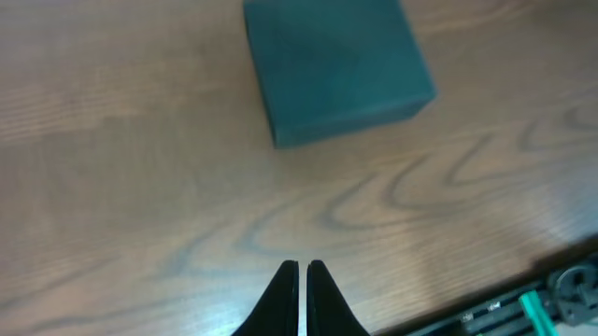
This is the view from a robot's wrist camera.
Please tell me the depth of the spot at pixel 578,179 as seen from the camera. Report lengths in centimeters. Just the number.

45.7

Guess how far the spot at pixel 335,217 is from the lens. Report lengths in centimeters. Just the number.

41.5

Let me check the distance from the spot at pixel 406,153 to the spot at pixel 376,50. Report lengths in centimeters. Just the number.

15.5

whats closer to the camera the spot at pixel 376,50 or the spot at pixel 20,18

spot at pixel 376,50

The spot at pixel 20,18 is how far from the spot at pixel 335,217? Report lengths in centimeters. Just the number.

53.1

Depth to the spot at pixel 475,105, please. Report lengths in centimeters. Just the number.

46.7

I'm trying to figure out how much farther back the spot at pixel 406,153 is than the spot at pixel 217,301. Any idea? Report lengths in centimeters. Just the number.

5.9

